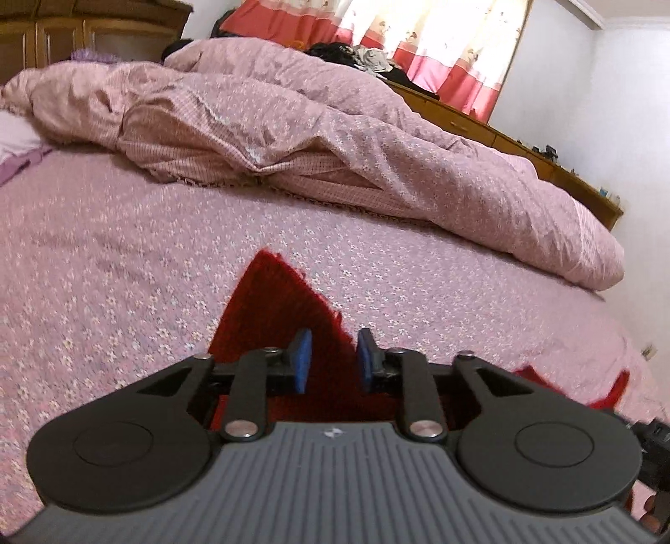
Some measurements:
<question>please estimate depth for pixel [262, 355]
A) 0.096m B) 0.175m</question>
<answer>A) 0.096m</answer>
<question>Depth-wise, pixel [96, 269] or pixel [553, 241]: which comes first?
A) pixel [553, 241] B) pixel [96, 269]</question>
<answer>B) pixel [96, 269]</answer>
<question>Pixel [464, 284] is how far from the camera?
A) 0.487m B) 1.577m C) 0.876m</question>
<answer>A) 0.487m</answer>
